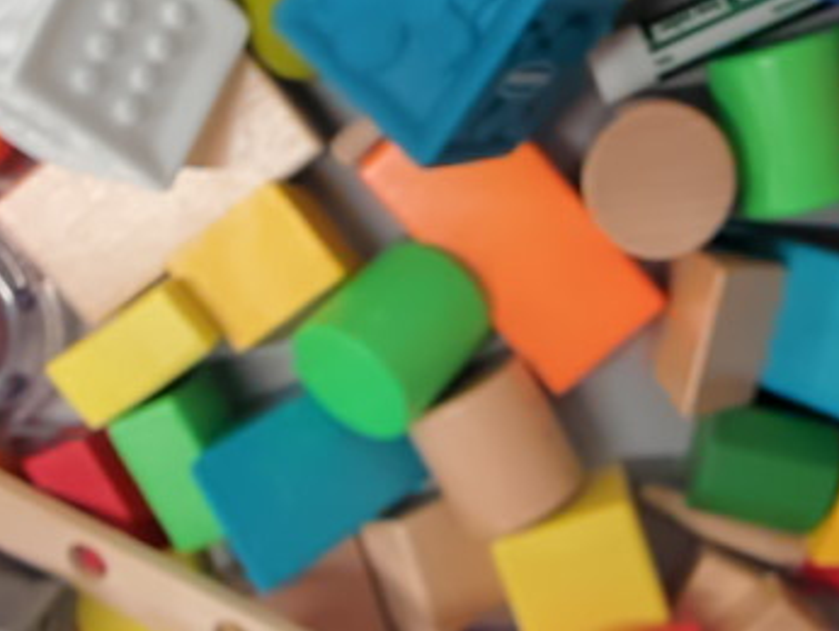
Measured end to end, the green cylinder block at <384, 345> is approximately 2 inches.
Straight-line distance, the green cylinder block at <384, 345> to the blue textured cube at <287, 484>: 2 inches.
